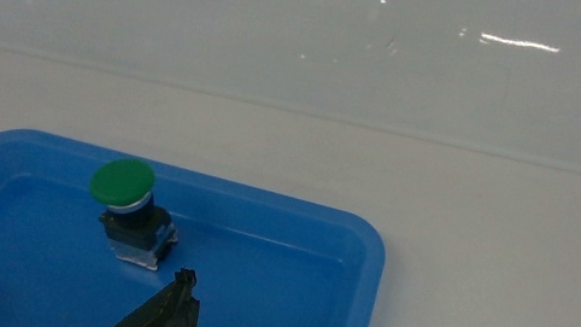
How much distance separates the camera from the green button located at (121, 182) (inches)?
12 inches or so.
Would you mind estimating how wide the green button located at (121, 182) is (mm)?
Probably around 38 millimetres.
